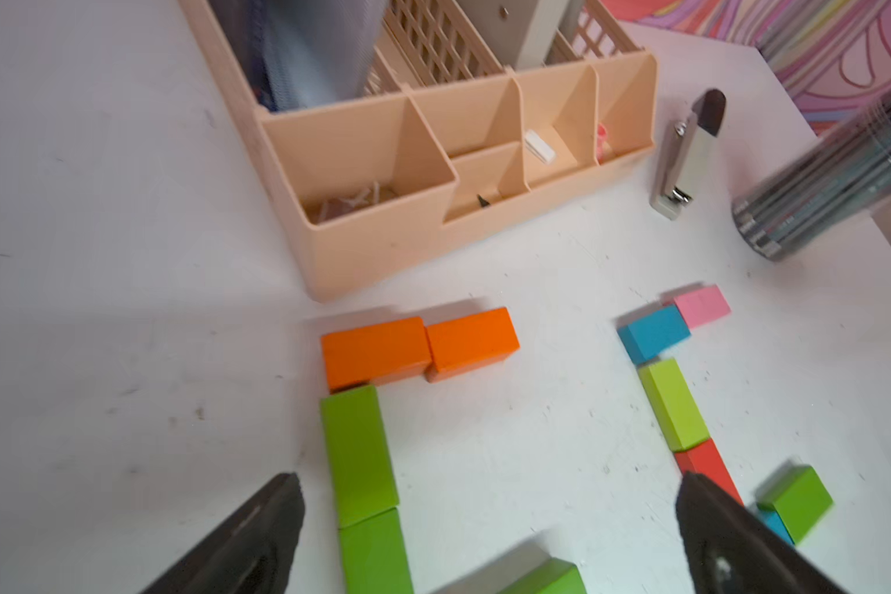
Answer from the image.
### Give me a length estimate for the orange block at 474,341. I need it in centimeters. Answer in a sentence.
Physically, the orange block at 474,341 is about 5.6 cm in length.

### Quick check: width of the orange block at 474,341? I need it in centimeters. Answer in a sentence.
The physical width of the orange block at 474,341 comes out to 3.0 cm.

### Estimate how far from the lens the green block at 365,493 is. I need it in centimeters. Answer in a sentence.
From the lens, the green block at 365,493 is about 19.2 cm away.

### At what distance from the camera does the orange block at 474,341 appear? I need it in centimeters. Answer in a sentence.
Seen from the camera, the orange block at 474,341 lies at a depth of 24.3 cm.

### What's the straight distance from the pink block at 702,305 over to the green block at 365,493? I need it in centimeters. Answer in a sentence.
The distance from the pink block at 702,305 to the green block at 365,493 is 30.1 cm.

